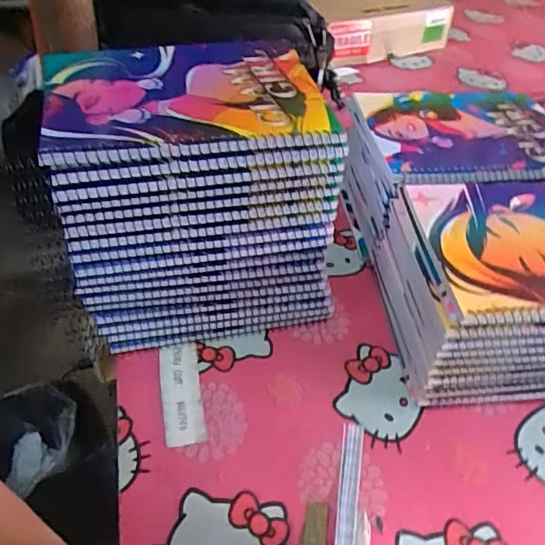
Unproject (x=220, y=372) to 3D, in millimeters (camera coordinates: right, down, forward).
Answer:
(-44, 85, 463)

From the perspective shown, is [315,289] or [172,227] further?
[315,289]

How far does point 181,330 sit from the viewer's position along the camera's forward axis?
0.468m

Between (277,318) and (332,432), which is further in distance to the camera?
(277,318)

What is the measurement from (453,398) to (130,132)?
319mm

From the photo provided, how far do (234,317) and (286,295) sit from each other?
0.049m

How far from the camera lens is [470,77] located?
900 mm

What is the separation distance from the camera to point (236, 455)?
40.8cm

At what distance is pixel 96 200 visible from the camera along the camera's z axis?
0.354m

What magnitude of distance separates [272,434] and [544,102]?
0.472 metres

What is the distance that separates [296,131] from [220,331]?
0.194m

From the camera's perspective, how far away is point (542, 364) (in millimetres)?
416

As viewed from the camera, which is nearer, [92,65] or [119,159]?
[119,159]

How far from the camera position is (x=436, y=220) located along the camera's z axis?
0.438 meters

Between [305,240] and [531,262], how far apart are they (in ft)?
0.560

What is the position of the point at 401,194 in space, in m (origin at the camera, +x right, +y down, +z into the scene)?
(0.111, -0.067, 0.470)

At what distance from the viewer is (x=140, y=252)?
1.313 ft

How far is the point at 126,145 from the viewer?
34.1cm

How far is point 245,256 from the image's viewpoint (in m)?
0.428

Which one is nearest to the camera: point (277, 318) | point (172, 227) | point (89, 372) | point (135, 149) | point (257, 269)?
point (135, 149)

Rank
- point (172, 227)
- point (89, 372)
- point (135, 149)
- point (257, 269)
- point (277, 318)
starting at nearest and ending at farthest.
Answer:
point (135, 149) < point (172, 227) < point (257, 269) < point (277, 318) < point (89, 372)

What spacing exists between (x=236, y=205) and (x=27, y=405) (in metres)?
0.813

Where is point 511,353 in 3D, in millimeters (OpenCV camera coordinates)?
(175, 59, 401)
